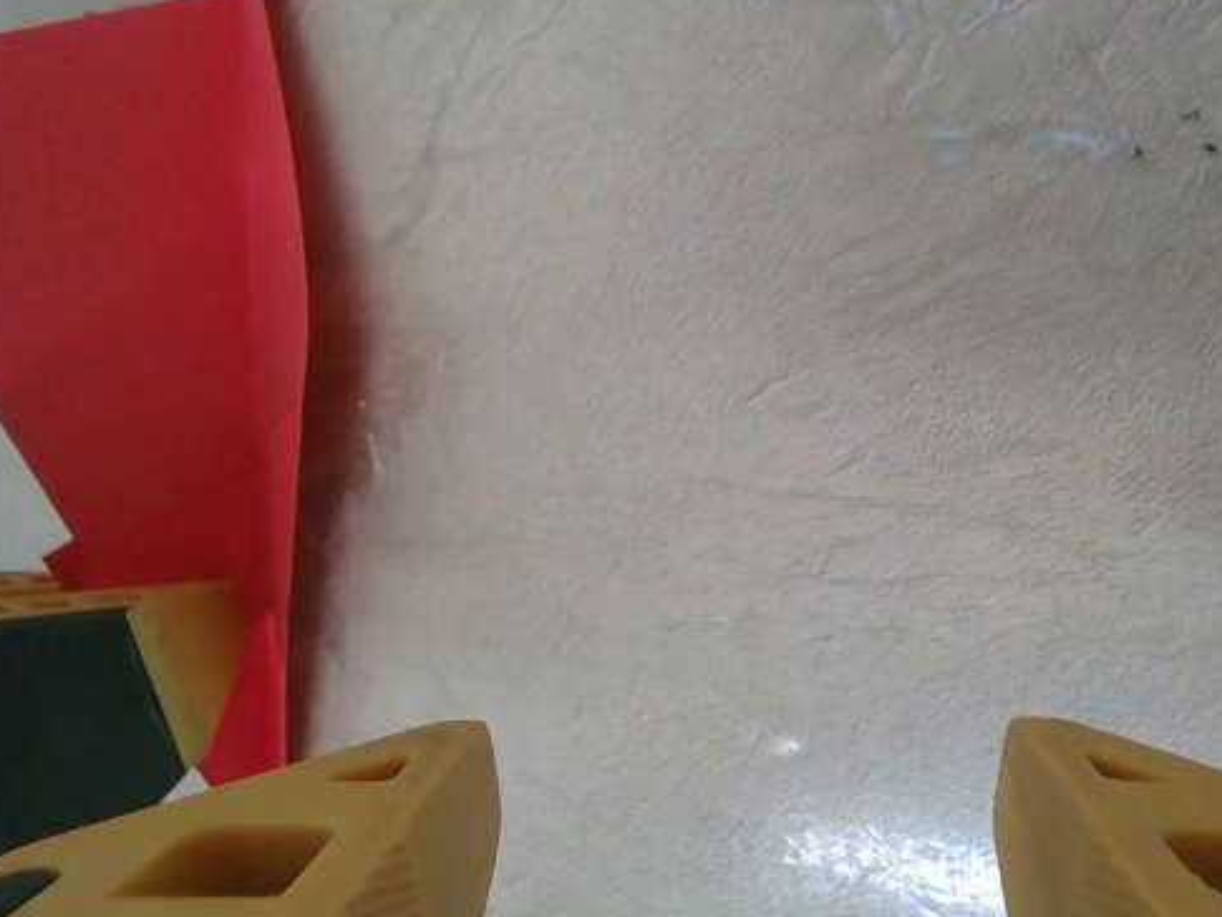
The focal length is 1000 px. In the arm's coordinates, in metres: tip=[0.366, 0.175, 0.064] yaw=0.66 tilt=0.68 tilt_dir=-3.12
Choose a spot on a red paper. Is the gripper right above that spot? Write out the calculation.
Red paper: at (124, 263)
Spot straight below the gripper: (958, 627)
Offset right in the picture ≈ -0.182 m
Offset up in the picture ≈ 0.055 m
Picture right, in the arm's axes = (cos(yaw), sin(yaw)) = (cos(0.66), sin(0.66)) = (0.790, 0.613)
Picture up, in the arm's axes = (-sin(yaw), cos(yaw)) = (-0.613, 0.790)
Move = offset right * picture right + offset up * picture up = -0.182 * (0.790, 0.613) + 0.055 * (-0.613, 0.790) = (-0.177, -0.068) m
New position = tip + move = (0.366, 0.175) + (-0.177, -0.068) = (0.189, 0.107) m
Length of the move = sqrt((-0.177)^2 + (-0.068)^2) = 0.190 m
Lined up (within 0.02 m)? 0.190 >= 0.02, so no
